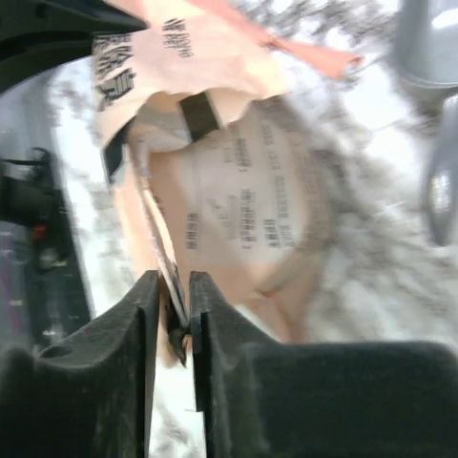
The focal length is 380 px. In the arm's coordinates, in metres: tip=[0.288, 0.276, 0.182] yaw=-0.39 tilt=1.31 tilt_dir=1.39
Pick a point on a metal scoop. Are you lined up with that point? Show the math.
Metal scoop: at (444, 56)
Spot straight below the gripper: (323, 318)
Error right in the image ≈ 0.114 m
Error up in the image ≈ 0.171 m
Image right, in the arm's axes = (cos(yaw), sin(yaw)) = (cos(-0.39), sin(-0.39)) = (0.925, -0.380)
Image up, in the arm's axes = (-sin(yaw), cos(yaw)) = (0.380, 0.925)
Move = error right × image right + error up × image up = 0.114 × (0.925, -0.380) + 0.171 × (0.380, 0.925) = (0.170, 0.115) m
Goal = tip + move = (0.288, 0.276) + (0.170, 0.115) = (0.458, 0.391) m
Length of the move = √(0.170² + 0.115²) = 0.205 m
Lined up (within 0.02 m)? 0.205 ≥ 0.02, so no
